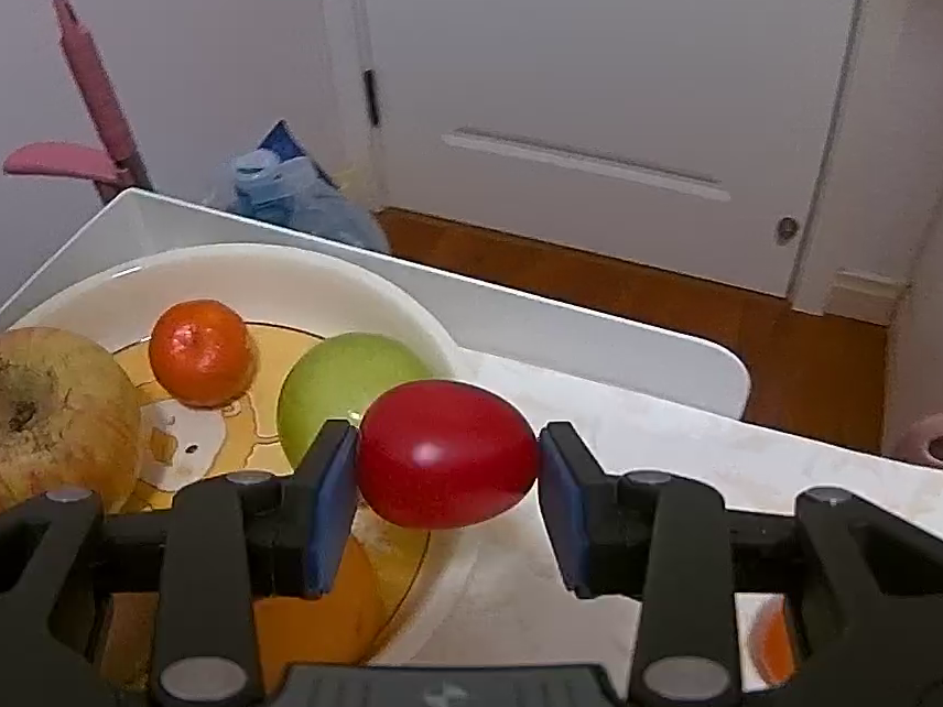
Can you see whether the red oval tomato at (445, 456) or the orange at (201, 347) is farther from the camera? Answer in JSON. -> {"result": "orange"}
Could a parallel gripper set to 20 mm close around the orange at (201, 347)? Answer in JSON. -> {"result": false}
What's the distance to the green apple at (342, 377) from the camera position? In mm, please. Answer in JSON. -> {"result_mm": 244}
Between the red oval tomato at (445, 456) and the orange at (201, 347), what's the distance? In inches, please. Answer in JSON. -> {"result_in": 6.9}
